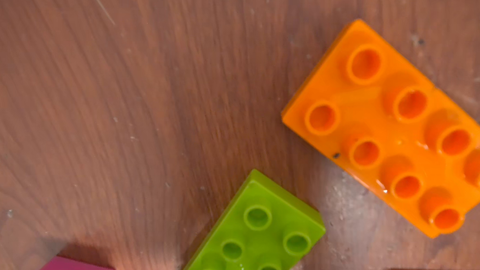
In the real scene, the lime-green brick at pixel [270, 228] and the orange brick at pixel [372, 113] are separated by 0.048 m, point to point.
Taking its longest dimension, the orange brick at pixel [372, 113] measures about 0.065 m.
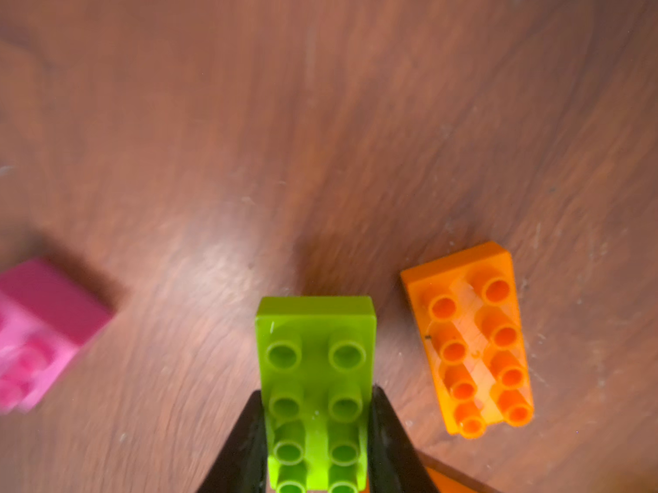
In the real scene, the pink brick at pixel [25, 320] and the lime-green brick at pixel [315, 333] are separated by 0.085 m, point to point.
